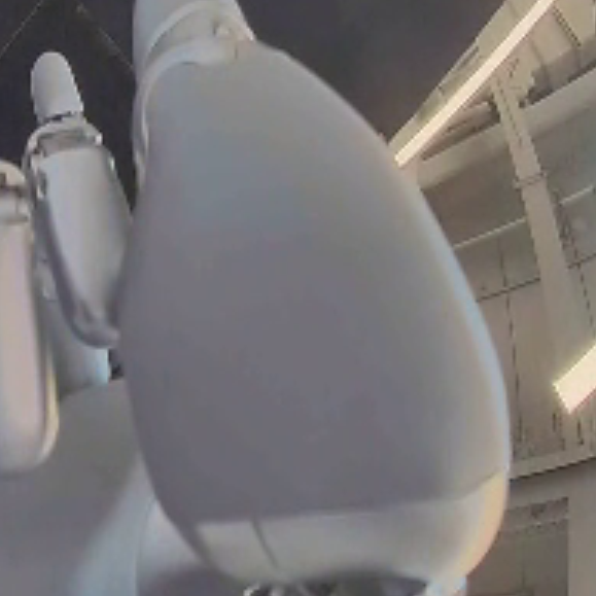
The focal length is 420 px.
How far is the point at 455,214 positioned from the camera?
2956 millimetres

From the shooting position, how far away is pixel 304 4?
955mm

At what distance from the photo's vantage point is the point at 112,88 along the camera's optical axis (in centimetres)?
90.6

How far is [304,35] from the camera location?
3.277ft

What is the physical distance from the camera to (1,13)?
2.060 ft

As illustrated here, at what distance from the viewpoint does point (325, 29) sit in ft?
3.30

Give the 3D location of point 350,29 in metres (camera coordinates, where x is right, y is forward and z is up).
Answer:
(0.165, 1.022, 0.558)

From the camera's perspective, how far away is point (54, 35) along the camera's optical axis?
2.443 feet

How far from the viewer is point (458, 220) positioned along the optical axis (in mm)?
2930

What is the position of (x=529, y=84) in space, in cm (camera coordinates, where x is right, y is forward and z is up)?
(190.1, 293.9, 116.3)

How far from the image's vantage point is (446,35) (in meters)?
1.10
